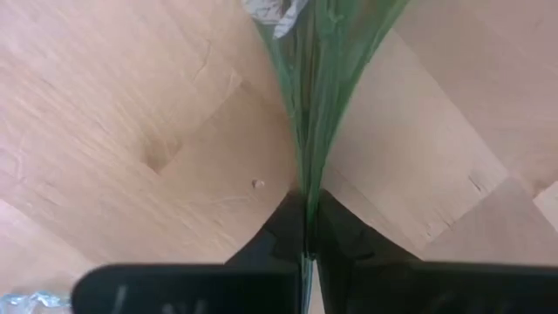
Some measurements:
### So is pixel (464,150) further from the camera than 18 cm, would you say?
no

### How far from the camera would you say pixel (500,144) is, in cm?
10.1 cm

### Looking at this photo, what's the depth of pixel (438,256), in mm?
112 mm

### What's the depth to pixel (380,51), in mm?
89 mm

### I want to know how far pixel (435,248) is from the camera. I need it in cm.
11.1 cm

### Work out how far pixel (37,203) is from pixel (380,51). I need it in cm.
12.5 cm

